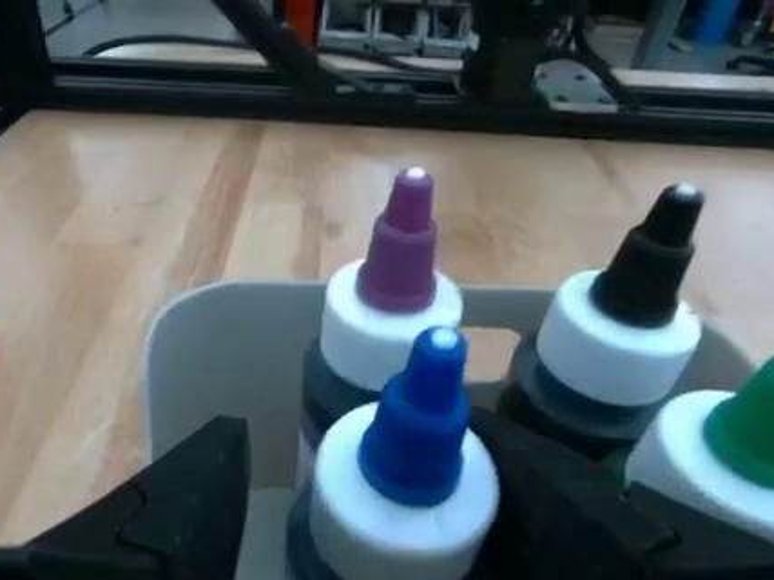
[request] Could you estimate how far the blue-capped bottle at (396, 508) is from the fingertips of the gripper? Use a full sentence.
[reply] The Euclidean distance from the gripper fingertips to the blue-capped bottle at (396, 508) is 3.0 centimeters.
